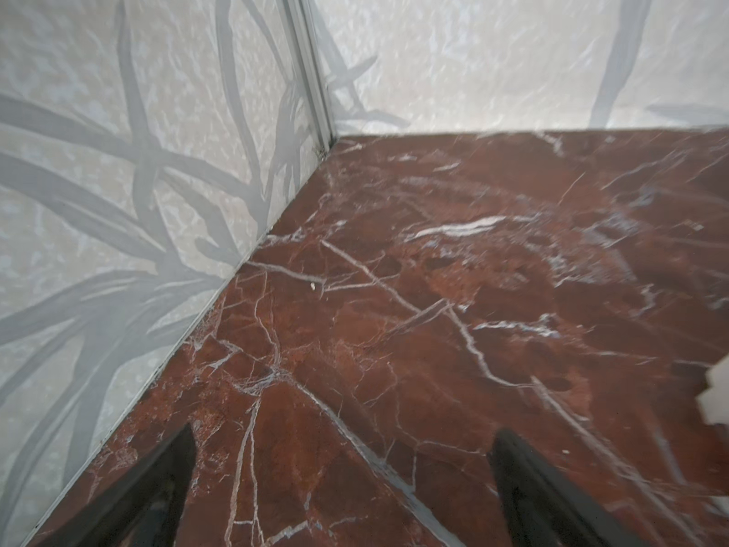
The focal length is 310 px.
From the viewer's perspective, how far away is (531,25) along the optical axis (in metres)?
0.38

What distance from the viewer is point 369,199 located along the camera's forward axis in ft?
1.24

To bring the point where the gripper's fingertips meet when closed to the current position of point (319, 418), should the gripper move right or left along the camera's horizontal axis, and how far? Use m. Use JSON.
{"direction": "left", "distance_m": 0.025}

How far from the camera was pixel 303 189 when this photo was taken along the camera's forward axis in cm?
42.2

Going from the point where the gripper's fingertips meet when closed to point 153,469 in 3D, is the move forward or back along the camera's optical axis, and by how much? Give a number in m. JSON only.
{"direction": "back", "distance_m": 0.021}

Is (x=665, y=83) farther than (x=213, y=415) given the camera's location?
Yes

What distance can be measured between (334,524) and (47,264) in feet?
0.93

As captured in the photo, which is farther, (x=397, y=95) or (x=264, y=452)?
(x=397, y=95)

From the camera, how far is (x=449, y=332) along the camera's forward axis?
245 mm

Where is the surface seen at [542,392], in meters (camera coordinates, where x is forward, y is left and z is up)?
(0.207, -0.113, -0.071)

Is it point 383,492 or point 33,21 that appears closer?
point 383,492

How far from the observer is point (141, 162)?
0.29 meters

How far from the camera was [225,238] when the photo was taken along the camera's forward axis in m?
0.39

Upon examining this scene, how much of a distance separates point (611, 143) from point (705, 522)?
0.34 m

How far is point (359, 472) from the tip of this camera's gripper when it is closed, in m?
0.12

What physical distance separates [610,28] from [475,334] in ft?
1.20

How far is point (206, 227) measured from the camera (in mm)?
364

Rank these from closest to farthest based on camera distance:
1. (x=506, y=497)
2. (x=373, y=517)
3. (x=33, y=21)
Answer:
1. (x=506, y=497)
2. (x=373, y=517)
3. (x=33, y=21)

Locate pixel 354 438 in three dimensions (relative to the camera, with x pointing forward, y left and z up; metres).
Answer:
(0.206, 0.007, -0.103)

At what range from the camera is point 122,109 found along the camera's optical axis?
26.4cm

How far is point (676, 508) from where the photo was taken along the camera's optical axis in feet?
0.54

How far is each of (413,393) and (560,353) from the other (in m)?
0.10

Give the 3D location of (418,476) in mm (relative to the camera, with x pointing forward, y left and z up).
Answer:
(187, -31, -113)

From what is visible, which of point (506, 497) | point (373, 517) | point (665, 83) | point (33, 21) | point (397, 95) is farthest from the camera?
point (397, 95)

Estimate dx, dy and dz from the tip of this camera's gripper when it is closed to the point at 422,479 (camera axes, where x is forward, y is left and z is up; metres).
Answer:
(0.092, -0.042, -0.064)

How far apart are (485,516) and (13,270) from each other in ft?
1.17

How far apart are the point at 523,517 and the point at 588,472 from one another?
12.8cm
